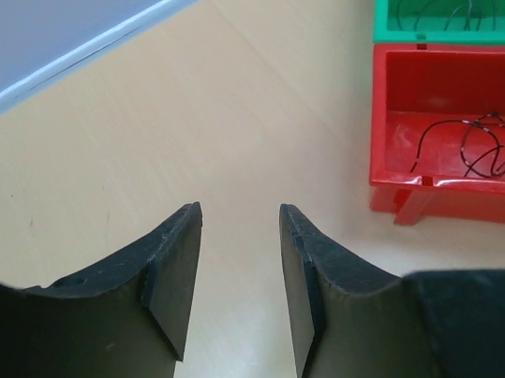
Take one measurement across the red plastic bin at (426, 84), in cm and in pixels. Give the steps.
Real size ≈ 12.6 cm
Edges: (460, 217), (462, 47)
Apparent size = √((462 − 460)² + (217 − 47)²) = 170 px
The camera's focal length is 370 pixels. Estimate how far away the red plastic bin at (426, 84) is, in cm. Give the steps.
Distance from the camera = focal length × real size ÷ apparent size = 370 × 12.6 ÷ 170 = 27.4 cm
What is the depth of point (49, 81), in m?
0.449
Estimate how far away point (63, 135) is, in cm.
38.9
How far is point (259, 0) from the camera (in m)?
0.431
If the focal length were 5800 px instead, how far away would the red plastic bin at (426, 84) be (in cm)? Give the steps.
Distance from the camera = focal length × real size ÷ apparent size = 5800 × 12.6 ÷ 170 = 429.9 cm
